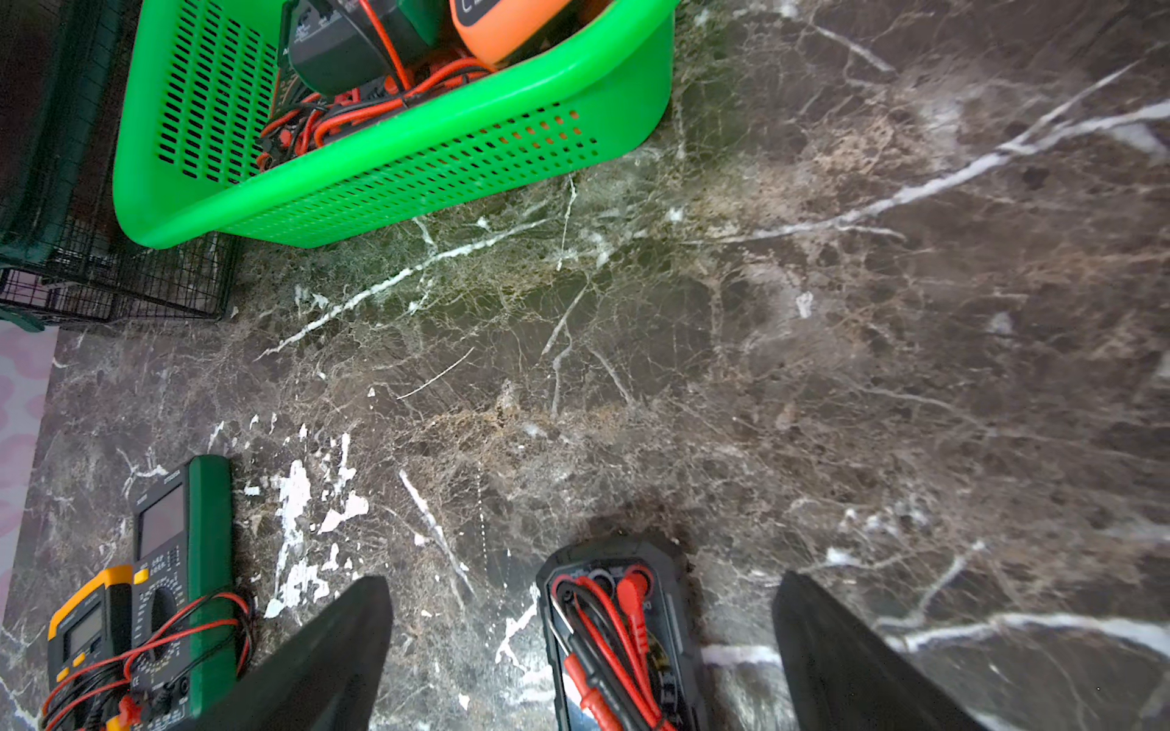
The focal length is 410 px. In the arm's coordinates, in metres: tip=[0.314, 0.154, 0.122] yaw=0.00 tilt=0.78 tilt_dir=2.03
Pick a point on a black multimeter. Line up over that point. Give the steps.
Black multimeter: at (678, 610)
Where the gripper would land: (667, 537)
Error right in the image ~ 0.006 m
Error up in the image ~ -0.023 m
Image right, in the arm's axes = (cos(yaw), sin(yaw)) = (cos(0.00), sin(0.00)) = (1.000, 0.000)
Image up, in the arm's axes = (-sin(yaw), cos(yaw)) = (0.000, 1.000)
Move = error right * image right + error up * image up = 0.006 * (1.000, 0.000) + (-0.023) * (0.000, 1.000) = (0.006, -0.023) m
Goal = tip + move = (0.314, 0.154) + (0.006, -0.023) = (0.320, 0.131) m
Distance to move = sqrt(0.006**2 + (-0.023)**2) = 0.024 m
Lined up already (within 0.02 m)? 0.024 >= 0.02, so no
